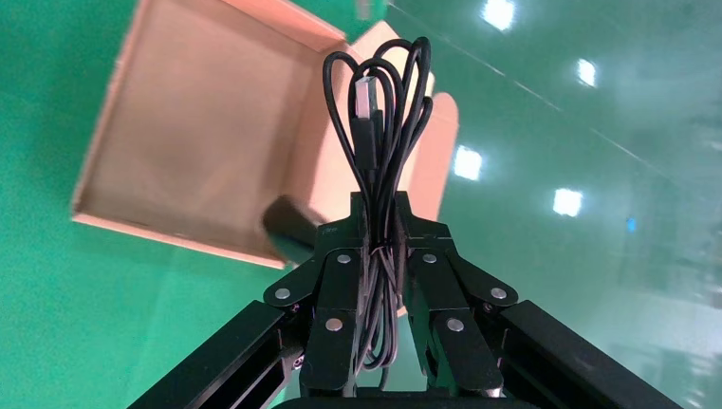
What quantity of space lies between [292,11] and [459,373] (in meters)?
0.381

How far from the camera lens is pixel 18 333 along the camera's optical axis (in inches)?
12.34

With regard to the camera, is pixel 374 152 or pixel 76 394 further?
pixel 76 394

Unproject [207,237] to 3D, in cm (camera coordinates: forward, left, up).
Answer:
(38.9, 14.6, -3.1)

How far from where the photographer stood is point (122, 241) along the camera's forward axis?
352 millimetres

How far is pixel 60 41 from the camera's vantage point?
32.5 centimetres

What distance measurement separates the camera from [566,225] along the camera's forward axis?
5.049 ft

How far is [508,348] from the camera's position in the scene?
9.5 centimetres

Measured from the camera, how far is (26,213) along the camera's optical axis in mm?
315

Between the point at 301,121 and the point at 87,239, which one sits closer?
the point at 87,239

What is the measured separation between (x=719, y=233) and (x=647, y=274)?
479mm

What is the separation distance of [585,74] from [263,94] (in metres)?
1.600

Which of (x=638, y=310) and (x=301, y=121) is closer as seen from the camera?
(x=301, y=121)

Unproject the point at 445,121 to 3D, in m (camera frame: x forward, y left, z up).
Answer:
(0.561, -0.114, 0.112)

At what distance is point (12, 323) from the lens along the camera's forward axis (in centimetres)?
31.1

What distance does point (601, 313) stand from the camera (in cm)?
162.1

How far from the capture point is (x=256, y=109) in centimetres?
41.5

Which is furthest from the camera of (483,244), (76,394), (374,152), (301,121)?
(483,244)

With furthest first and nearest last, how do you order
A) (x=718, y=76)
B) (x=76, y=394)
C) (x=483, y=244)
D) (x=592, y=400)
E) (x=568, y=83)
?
1. (x=718, y=76)
2. (x=568, y=83)
3. (x=483, y=244)
4. (x=76, y=394)
5. (x=592, y=400)

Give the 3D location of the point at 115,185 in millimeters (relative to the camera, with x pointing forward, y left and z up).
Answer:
(346, 209, 16)

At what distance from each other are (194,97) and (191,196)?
0.304 ft

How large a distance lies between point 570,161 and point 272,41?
4.716 ft

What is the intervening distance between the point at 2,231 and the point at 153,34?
0.653 ft
